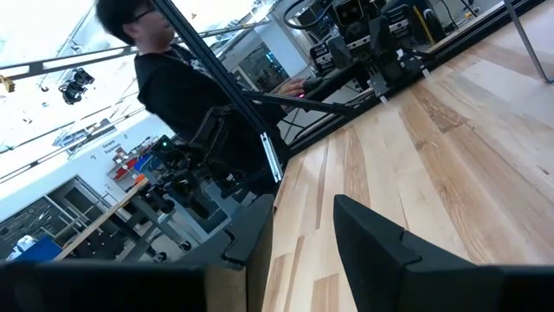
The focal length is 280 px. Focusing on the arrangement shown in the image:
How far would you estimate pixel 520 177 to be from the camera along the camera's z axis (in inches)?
11.21

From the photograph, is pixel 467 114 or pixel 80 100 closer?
pixel 467 114

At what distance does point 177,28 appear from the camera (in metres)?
0.717

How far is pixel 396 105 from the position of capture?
63.7 centimetres

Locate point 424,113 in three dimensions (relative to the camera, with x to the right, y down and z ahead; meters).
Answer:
(0.270, -0.081, 0.517)

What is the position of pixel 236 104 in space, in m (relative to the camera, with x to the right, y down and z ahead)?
(-0.117, -0.148, 0.784)

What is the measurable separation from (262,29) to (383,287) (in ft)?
16.972

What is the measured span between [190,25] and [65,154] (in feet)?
14.734

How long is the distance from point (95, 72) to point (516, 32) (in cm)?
494.2

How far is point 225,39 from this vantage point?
4735mm

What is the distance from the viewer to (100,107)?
434.5cm

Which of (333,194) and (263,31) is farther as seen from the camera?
(263,31)

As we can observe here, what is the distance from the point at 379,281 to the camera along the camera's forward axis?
0.068 metres

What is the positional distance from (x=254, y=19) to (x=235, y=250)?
520.5 centimetres

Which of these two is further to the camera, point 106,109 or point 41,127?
point 106,109

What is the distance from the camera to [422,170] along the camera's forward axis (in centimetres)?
39.5

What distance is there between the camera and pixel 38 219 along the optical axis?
2942mm

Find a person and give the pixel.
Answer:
(173, 78)
